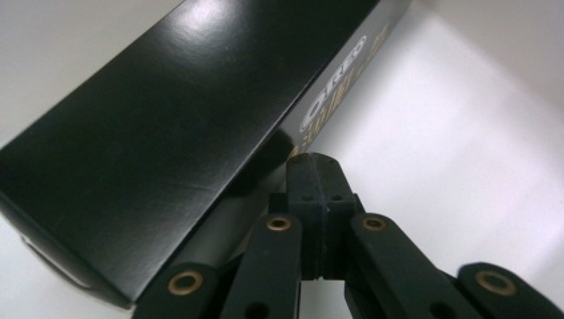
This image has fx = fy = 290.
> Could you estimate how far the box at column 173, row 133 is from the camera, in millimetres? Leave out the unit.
81
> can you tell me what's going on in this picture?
a glossy black box lies at an angle on a plain white surface, with a light side panel that has lettering on it. a black gripper with brass-coloured rings at its joints reaches in from the bottom, with its fingertips close together near the box.
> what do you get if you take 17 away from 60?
43
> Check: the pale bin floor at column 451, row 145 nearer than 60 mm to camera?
No.
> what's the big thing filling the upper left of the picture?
that's a shiny black box.
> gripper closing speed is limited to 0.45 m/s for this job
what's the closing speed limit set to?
it's set to 0.45 m/s.
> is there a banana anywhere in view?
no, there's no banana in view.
